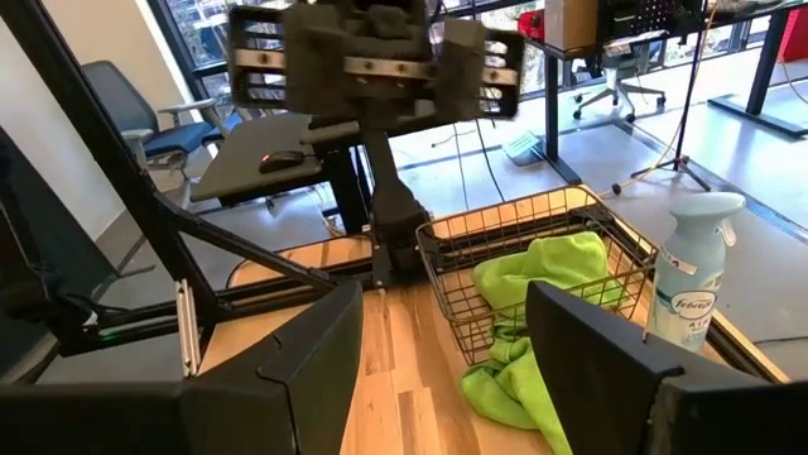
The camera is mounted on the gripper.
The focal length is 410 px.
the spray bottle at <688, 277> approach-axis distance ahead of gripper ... 26.6 cm.
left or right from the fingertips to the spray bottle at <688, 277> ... Right.
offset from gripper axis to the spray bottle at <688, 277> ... Right: 26.4 cm, down: 13.3 cm.
